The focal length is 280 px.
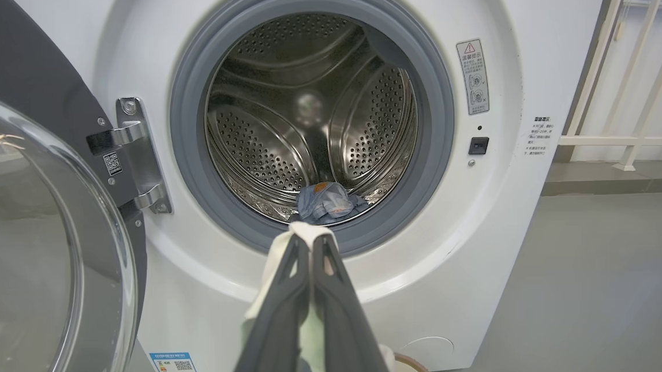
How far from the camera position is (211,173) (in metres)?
0.365

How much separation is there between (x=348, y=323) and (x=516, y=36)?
35.5 centimetres

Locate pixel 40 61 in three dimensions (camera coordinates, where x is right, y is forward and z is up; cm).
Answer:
(-22.5, 19.9, 9.7)

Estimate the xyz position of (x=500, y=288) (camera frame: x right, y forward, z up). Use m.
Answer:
(0.271, 0.459, -0.164)

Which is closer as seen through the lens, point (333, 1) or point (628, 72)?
point (333, 1)

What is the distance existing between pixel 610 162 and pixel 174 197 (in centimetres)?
202.1

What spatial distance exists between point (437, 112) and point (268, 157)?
19.07 inches

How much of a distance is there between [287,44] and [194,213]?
0.411 meters

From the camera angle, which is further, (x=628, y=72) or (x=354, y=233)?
(x=628, y=72)

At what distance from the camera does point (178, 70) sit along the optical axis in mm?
287

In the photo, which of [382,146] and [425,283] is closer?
[425,283]

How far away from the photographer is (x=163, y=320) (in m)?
0.399

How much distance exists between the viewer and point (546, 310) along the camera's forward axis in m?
0.694

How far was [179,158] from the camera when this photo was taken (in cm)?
32.5

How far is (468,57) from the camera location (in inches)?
12.57

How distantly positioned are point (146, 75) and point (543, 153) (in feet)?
1.548

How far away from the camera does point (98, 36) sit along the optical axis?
0.821ft

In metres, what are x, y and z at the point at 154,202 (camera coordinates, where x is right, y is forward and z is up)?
(-0.219, 0.340, -0.021)

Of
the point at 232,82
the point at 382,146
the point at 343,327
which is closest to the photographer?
the point at 343,327

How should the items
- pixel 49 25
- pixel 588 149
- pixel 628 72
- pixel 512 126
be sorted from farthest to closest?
pixel 588 149 > pixel 628 72 > pixel 512 126 > pixel 49 25

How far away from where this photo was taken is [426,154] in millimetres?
373

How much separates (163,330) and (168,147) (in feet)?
0.927

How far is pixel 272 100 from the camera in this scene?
2.148 ft
